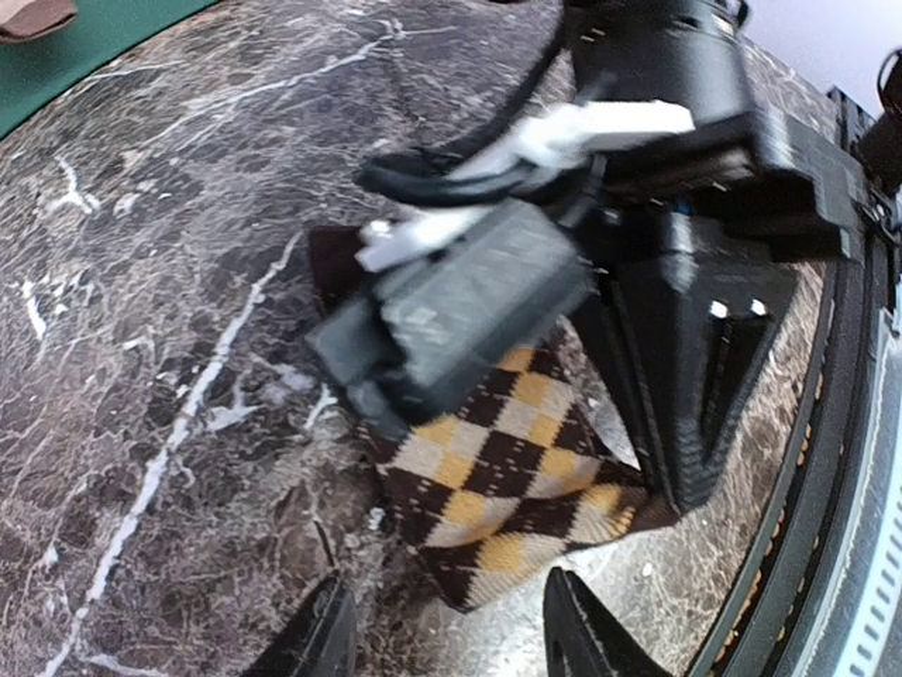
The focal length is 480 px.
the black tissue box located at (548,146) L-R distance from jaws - Not found
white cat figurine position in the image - No white cat figurine in this image
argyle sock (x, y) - (493,487)
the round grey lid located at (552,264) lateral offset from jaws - Round grey lid not found
